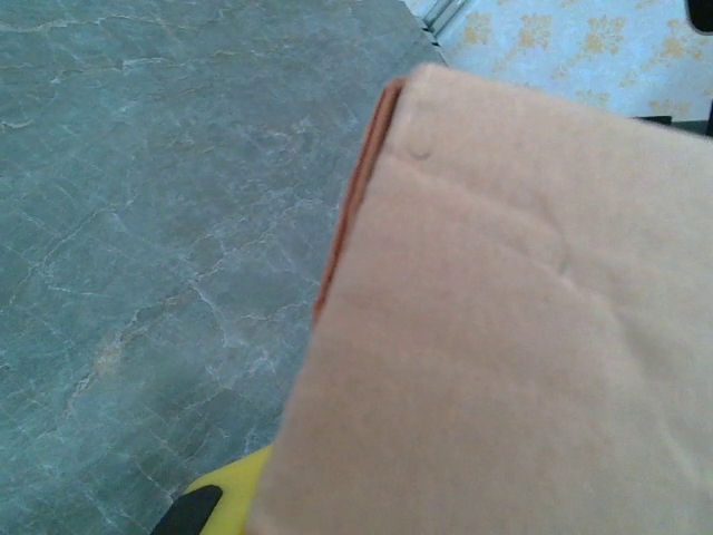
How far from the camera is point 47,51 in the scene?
0.889ft

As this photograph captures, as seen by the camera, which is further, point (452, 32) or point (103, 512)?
point (452, 32)

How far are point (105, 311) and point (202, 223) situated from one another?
82mm

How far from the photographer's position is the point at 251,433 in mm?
240

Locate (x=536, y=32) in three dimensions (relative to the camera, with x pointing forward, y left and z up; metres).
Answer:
(0.639, -0.273, 0.347)

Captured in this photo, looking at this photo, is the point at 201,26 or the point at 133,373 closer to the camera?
the point at 133,373

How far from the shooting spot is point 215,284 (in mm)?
267

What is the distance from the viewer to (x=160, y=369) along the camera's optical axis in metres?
0.228

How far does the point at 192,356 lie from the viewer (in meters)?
0.240

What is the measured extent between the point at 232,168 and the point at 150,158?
0.056m

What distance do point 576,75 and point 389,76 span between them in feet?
0.976

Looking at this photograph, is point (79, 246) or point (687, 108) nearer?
point (79, 246)

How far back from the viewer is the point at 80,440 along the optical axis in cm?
19.5

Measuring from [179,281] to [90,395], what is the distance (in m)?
0.076

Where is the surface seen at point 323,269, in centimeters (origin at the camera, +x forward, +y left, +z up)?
(32.3, 2.0, 0.0)

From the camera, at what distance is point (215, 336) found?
0.830 ft

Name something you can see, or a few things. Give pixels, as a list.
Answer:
- card (513, 312)

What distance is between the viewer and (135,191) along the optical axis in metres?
0.264
